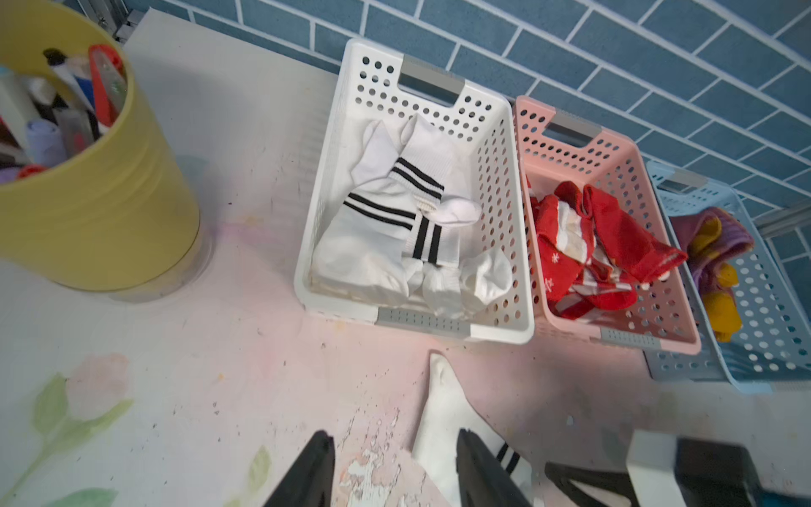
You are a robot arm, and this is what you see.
hmm, the white sock at (449, 414)... left of my hand or right?
Answer:
right
For this image, determine the depth of the white basket at (370, 97). Measure in cm. Number only.
Answer:
36.7
What is the forward (approach-axis) distance from the jaw tips to the white sock at (449, 414)? Measure in cm. Number only.
Answer:
13.2
For alignment with the white basket at (370, 97), is a rightward move of the end effector required?
Answer:
no
Up or down from the gripper's aim in the wrist cam: how far to the white basket at (370, 97)? Measure in cm. Number only. Positive means up.
Answer:
+11.0
